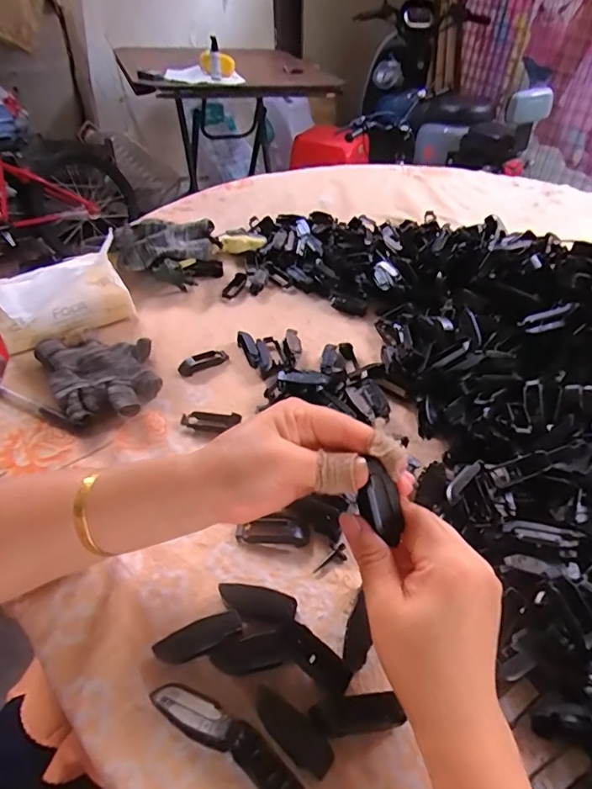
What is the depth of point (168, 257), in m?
0.577
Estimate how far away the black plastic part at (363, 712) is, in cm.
27.9
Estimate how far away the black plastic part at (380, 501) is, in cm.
26.8
